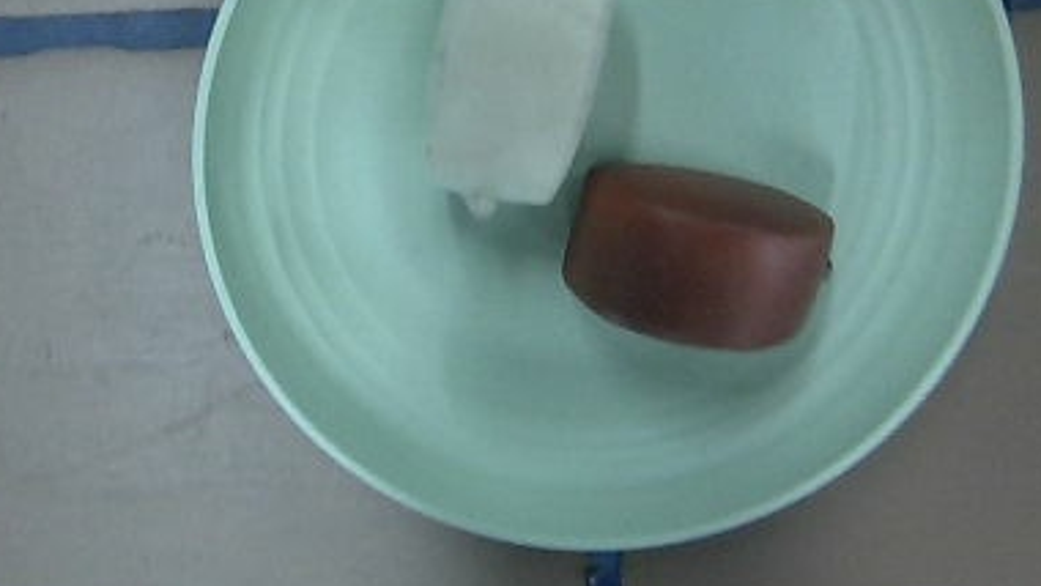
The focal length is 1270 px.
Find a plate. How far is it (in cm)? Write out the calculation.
Location: (812, 45)
Endpoints: (195, 142), (1020, 142)
Size in the image = 1020 - 195 = 825 px
True size ≈ 19.8 cm
Distance = focal length * true size / size in the image = 1270 * 19.8 / 825 = 30.5 cm
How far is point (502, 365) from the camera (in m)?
0.343
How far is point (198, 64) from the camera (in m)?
0.327
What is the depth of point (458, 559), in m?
0.365
